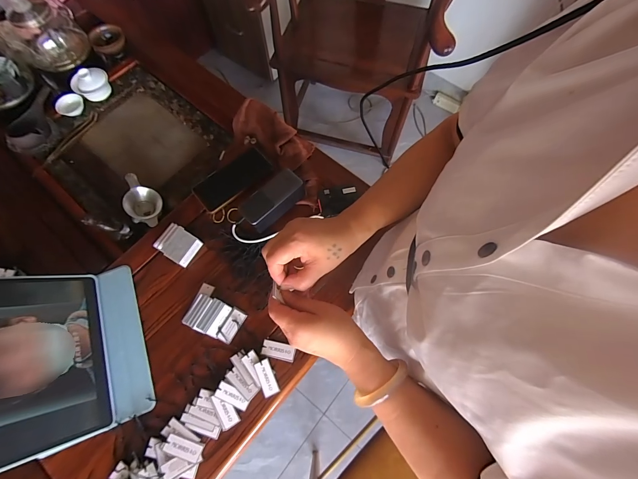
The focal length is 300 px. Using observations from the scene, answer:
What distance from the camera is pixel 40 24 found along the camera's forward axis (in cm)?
72.9

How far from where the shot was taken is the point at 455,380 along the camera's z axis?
205 millimetres

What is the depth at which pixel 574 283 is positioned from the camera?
0.156 meters

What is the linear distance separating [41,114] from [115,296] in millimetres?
529

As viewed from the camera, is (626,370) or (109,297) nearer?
(626,370)

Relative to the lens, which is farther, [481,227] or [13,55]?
[13,55]

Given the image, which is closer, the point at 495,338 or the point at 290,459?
the point at 495,338

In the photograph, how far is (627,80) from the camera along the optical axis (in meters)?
0.156

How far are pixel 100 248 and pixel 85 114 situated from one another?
39.7cm

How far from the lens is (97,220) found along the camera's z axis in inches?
22.47

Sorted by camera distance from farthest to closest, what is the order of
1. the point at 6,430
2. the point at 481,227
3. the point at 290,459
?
the point at 290,459
the point at 6,430
the point at 481,227

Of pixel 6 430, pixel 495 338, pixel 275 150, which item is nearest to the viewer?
pixel 495 338

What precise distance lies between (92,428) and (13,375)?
13.9 cm

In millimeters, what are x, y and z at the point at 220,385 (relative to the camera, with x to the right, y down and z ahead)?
(-166, 246, 499)

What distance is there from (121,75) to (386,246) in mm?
912

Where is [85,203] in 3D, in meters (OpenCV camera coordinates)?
(-0.546, -0.084, 0.690)

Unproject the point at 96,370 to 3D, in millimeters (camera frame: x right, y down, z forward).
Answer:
(-383, 226, 508)

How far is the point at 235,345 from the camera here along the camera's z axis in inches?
20.74

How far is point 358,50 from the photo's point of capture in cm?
126.5

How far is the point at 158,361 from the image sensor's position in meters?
0.524

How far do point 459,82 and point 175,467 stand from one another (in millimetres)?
1757

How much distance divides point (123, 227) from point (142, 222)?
0.124 feet

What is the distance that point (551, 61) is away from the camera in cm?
19.9
